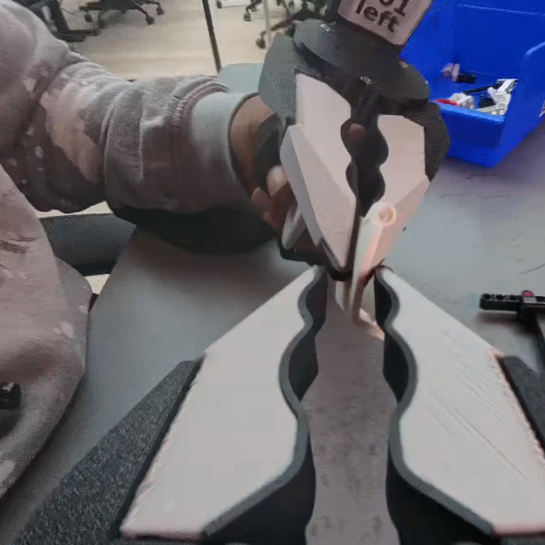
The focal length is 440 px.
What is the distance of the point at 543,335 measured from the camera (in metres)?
0.225

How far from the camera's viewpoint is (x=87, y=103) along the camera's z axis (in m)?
0.358

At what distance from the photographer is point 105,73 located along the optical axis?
0.391m

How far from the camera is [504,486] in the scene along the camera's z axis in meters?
0.060

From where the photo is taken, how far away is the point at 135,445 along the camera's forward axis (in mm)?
78

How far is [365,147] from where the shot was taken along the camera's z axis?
0.201m

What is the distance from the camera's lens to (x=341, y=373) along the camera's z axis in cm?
24.3

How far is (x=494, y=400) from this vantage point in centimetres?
7.6

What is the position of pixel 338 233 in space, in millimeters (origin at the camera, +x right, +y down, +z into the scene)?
(24, -12, 150)

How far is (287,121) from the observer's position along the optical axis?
178mm
